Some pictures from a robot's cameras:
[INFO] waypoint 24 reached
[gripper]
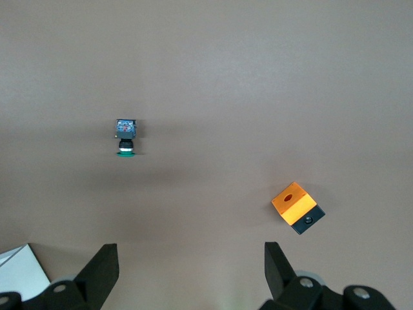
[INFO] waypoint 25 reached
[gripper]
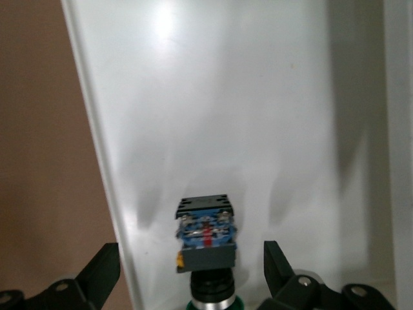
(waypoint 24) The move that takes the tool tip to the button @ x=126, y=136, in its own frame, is 6 in to the left, 2 in up and 14 in forward.
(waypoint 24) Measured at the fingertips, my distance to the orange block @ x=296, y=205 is 16 in.
